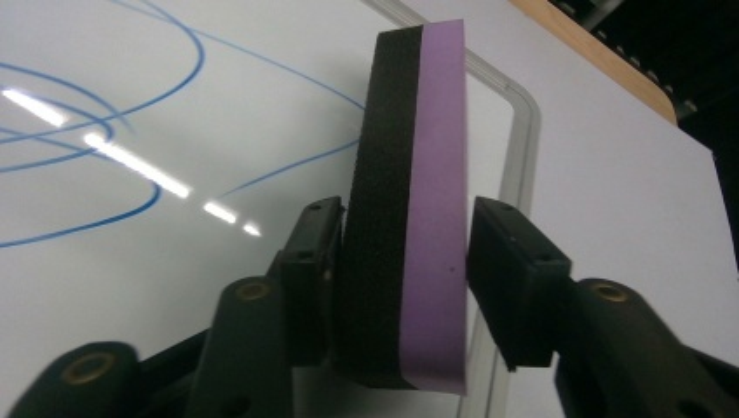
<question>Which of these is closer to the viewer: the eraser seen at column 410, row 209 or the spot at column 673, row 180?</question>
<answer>It's the eraser seen at column 410, row 209.</answer>
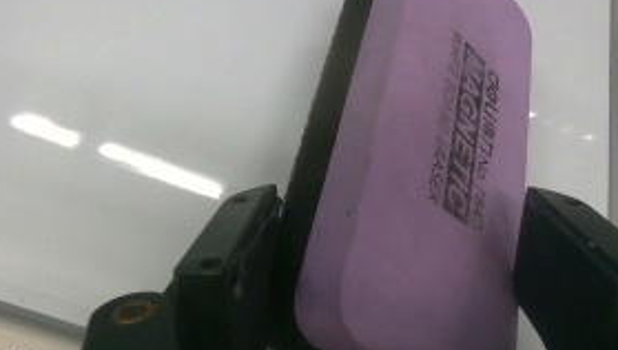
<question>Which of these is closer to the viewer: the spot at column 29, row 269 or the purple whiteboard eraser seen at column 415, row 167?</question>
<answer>It's the purple whiteboard eraser seen at column 415, row 167.</answer>
